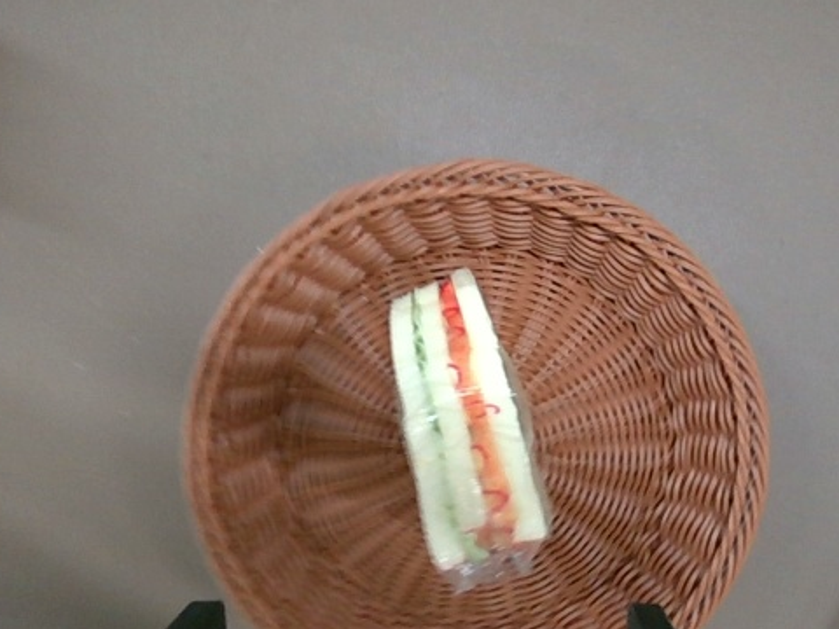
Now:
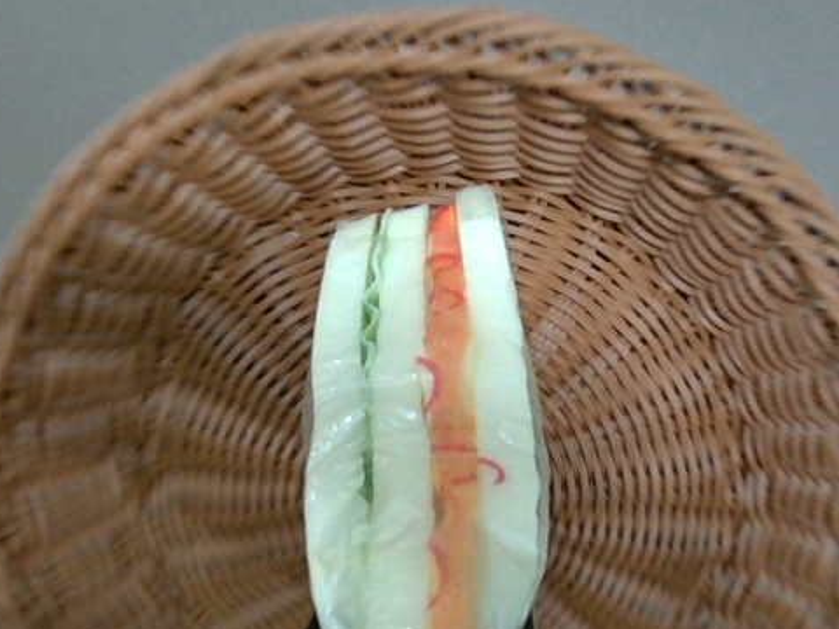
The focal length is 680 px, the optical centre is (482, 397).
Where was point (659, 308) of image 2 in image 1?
[597, 310]
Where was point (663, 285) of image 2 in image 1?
[597, 296]
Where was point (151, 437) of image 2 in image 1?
[287, 438]
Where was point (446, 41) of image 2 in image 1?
[446, 179]
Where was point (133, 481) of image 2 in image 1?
[278, 469]
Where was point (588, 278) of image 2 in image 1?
[549, 298]
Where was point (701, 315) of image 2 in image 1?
[624, 310]
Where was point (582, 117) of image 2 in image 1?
[528, 208]
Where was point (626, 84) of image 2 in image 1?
[550, 188]
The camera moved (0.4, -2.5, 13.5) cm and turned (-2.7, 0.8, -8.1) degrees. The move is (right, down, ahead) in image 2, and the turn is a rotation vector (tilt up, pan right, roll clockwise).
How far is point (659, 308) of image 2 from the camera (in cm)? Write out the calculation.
Same point in image 1: (597, 310)
Lens distortion: small
Corrected for the turn = (597, 310) rotated by (2.7, -0.8, 8.1) degrees = (601, 294)
Parallax in x = 601 − 659 = -58 px
Pixels from centre = 601 − 482 = 119 px
Depth = (focal length × move right − pixels from centre × move ahead) / parallax = (680 × 0.4 − 119 × 13.5) / (-58) = (272 − 1606.5) / (-58) = -1334.5 / (-58) = 23.0 cm
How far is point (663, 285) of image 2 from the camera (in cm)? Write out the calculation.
Same point in image 1: (597, 296)
Lens distortion: small
Corrected for the turn = (597, 296) rotated by (2.7, -0.8, 8.1) degrees = (604, 280)
Parallax in x = 604 − 663 = -59 px
Pixels from centre = 604 − 482 = 122 px
Depth = (focal length × move right − pixels from centre × move ahead) / parallax = (680 × 0.4 − 122 × 13.5) / (-59) = (272 − 1647) / (-59) = -1375 / (-59) = 23.3 cm
